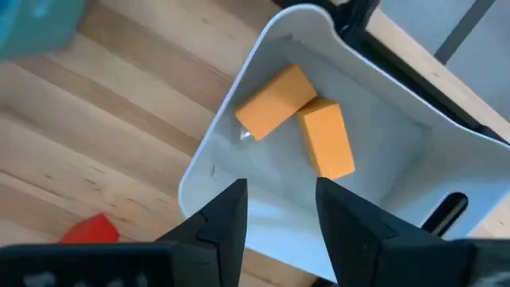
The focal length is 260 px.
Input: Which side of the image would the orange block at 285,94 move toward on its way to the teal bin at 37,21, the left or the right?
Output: Left.
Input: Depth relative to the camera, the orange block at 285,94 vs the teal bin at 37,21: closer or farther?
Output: Farther.
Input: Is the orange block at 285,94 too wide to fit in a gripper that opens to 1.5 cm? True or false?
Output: True.
